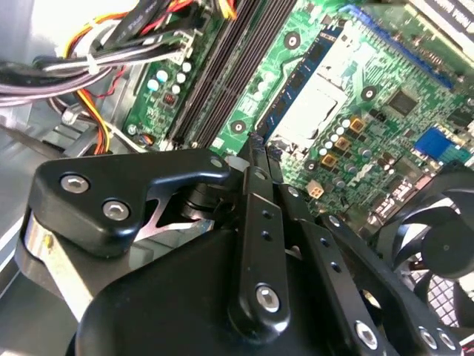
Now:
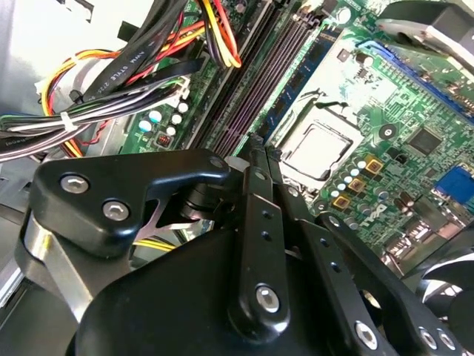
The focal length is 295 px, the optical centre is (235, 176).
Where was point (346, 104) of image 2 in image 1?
[331, 67]
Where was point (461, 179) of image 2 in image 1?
[437, 139]
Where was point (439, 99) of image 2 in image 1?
[413, 61]
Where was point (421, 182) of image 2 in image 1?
[401, 143]
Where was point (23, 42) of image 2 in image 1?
[45, 11]
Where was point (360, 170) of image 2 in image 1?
[345, 129]
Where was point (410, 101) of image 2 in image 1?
[388, 65]
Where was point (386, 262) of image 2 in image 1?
[372, 222]
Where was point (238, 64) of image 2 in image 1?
[234, 16]
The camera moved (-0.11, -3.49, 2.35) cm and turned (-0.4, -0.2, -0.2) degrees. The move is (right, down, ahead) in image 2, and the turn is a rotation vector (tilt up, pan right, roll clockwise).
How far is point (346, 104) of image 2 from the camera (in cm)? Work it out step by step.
In image 1: (331, 67)
Lens distortion: small
Without the rotation = (331, 67) rotated by (0.4, 0.2, 0.2) degrees = (333, 65)
Shift in y = 65 - 104 = -39 px
Pixels from centre = 65 - 176 = -111 px
Depth = (focal length * move down - pixels from centre * move ahead) / shift = (295 * (-3.49) - (-111) * 2.35) / (-39) = (-1029.55 - (-260.85)) / (-39) = -768.7 / (-39) = 19.7 cm
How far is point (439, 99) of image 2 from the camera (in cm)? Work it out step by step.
In image 1: (413, 61)
Lens distortion: small
Without the rotation = (413, 61) rotated by (0.4, 0.2, 0.2) degrees = (415, 59)
Shift in y = 59 - 99 = -40 px
Pixels from centre = 59 - 176 = -117 px
Depth = (focal length * move down - pixels from centre * move ahead) / shift = (295 * (-3.49) - (-117) * 2.35) / (-40) = (-1029.55 - (-274.95)) / (-40) = -754.6 / (-40) = 18.9 cm
